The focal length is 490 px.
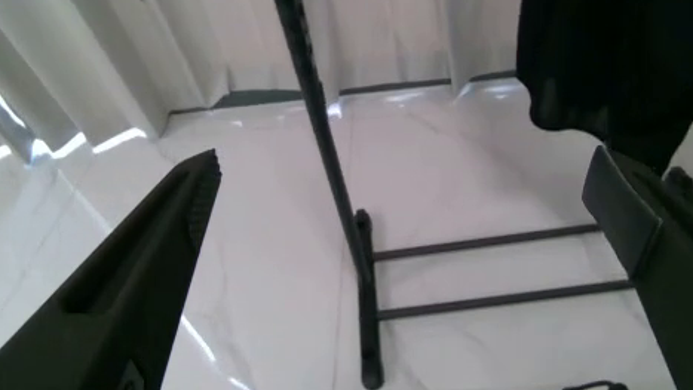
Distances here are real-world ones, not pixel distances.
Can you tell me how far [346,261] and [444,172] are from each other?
343 mm

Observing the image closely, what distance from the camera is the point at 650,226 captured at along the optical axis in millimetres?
177

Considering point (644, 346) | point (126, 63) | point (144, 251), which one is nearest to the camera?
point (144, 251)

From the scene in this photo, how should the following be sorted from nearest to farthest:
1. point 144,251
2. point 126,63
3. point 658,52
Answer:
1. point 144,251
2. point 658,52
3. point 126,63

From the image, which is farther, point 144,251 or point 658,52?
point 658,52

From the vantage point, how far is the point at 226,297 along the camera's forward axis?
106.3 centimetres

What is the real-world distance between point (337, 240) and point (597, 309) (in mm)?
550

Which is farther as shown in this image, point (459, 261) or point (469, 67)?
point (469, 67)

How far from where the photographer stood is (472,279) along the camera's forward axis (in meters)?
0.983

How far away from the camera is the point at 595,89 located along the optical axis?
636mm

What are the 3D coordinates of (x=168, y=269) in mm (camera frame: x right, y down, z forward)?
(-61, 25, 169)

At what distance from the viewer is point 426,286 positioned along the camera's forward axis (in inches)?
39.05

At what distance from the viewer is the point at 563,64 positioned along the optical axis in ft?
2.070

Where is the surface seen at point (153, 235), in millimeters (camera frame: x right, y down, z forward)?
(-66, 14, 168)

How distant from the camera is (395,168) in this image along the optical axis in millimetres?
1239

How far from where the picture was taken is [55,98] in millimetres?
1344

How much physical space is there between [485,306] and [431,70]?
0.758 metres

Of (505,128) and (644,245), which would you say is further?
(505,128)

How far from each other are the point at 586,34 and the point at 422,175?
0.646m

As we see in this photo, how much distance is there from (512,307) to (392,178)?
0.439 m

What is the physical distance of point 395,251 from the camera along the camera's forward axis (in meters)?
1.057

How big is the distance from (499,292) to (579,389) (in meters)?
0.218

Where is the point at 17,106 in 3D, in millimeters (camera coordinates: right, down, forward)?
(-912, -248, 1354)
